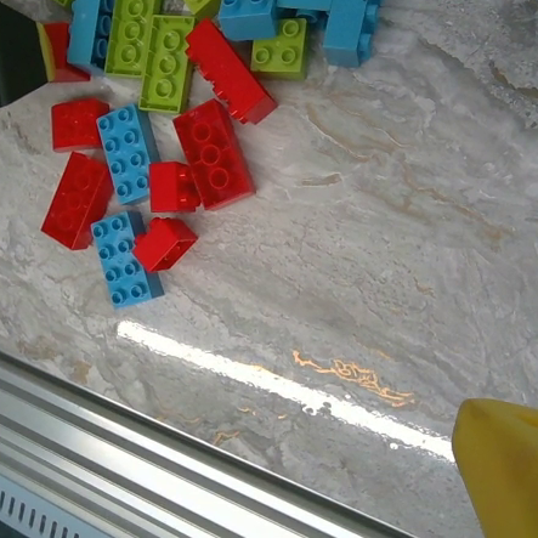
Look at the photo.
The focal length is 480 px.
Would a robot that believes the gripped blue lego at (95, 3) is further right than the larger blue brick at (248, 4) in this view be mistaken? Answer: yes
If some code reports x(the gripped blue lego at (95, 3)) < x(the larger blue brick at (248, 4)) for this photo, which way across the image, right or left, does its x-axis run? Answer: right
Zoomed in at the bottom of this image and scrolling up, which of the gripped blue lego at (95, 3) or the smaller blue brick at (132, 286) comes into view first? Answer: the smaller blue brick
To tow the smaller blue brick at (132, 286) toward the nearer side edge of the picture, do you pull it right? Answer: no
Turned upside down, would this picture show the smaller blue brick at (132, 286) on the gripper's left? Answer: no
